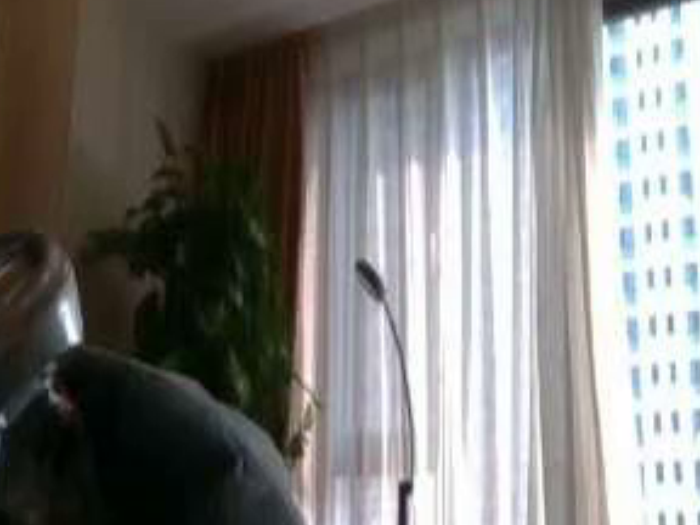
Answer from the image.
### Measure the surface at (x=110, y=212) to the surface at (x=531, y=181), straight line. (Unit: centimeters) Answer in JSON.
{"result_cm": 158.9}

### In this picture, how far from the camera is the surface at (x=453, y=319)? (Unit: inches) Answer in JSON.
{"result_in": 122.4}

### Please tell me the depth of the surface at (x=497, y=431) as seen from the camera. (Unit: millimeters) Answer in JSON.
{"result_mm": 2920}

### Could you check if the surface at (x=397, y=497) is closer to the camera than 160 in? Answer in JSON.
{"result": true}

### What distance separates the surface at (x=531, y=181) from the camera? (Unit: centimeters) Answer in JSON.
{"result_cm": 311.7}

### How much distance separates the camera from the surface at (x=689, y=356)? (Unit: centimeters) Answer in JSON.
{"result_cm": 296.2}

